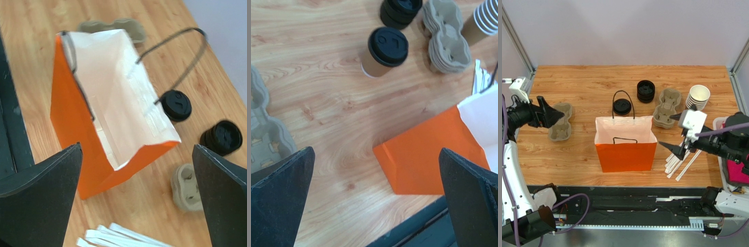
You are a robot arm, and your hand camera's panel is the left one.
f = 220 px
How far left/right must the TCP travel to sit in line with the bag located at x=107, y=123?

Maybe 2.8 in left.

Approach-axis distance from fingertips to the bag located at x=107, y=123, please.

9.6 in in the pointing direction.

